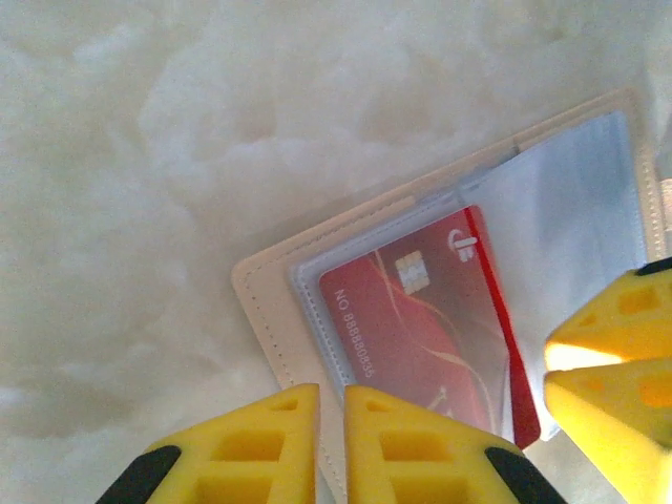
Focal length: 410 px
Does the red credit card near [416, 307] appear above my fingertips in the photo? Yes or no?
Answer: Yes.
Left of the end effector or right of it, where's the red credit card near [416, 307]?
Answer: Pretty sure it's right.
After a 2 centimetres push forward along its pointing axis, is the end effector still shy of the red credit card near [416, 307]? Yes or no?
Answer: Yes
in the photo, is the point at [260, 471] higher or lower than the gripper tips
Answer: In the photo, the point at [260, 471] appears lower than the gripper tips.
